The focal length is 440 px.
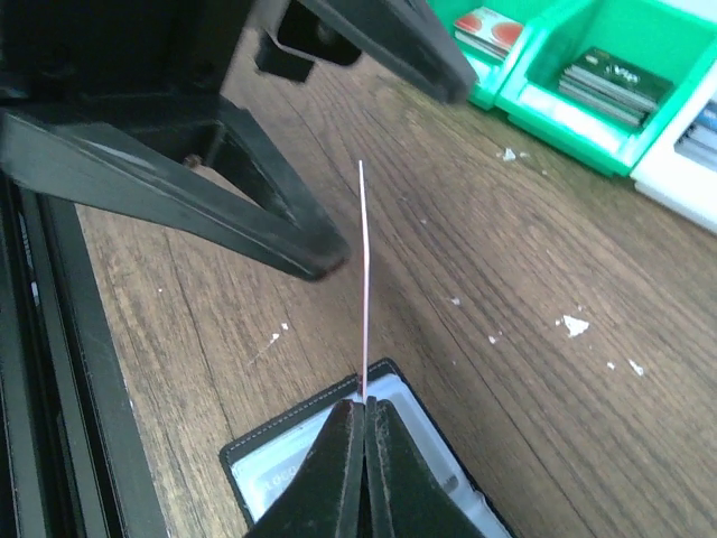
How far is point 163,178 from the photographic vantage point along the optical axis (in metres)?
0.095

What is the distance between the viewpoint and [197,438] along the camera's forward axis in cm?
22.1

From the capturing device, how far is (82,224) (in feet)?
0.956

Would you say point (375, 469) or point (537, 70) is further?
point (537, 70)

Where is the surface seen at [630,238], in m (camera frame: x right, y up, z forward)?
(0.209, 0.023, 0.330)

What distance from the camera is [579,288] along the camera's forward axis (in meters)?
0.298

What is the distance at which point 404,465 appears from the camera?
6.5 cm

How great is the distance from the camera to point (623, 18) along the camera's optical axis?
0.419 metres

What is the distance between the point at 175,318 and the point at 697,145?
0.456 m

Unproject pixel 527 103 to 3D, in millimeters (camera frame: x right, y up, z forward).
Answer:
(141, 136, 358)

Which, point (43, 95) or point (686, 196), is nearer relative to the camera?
point (43, 95)

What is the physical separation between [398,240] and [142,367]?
0.585 ft

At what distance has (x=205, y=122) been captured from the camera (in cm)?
12.8

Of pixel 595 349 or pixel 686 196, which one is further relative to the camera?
pixel 686 196

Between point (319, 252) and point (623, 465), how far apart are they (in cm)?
22.7

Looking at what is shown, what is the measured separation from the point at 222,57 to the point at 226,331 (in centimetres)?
16.3

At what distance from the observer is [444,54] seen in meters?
0.079

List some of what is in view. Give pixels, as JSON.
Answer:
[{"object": "red card", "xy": [364, 269]}]
